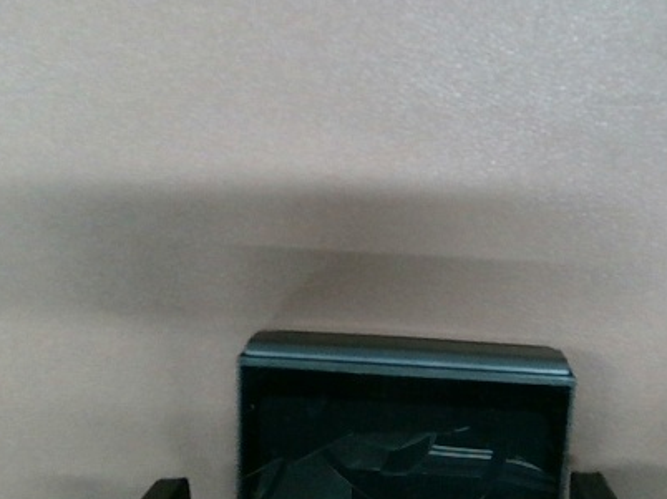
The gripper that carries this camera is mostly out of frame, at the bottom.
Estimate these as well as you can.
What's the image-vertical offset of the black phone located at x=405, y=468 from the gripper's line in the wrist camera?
up: 17 millimetres
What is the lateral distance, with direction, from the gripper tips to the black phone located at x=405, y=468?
right: 7 millimetres
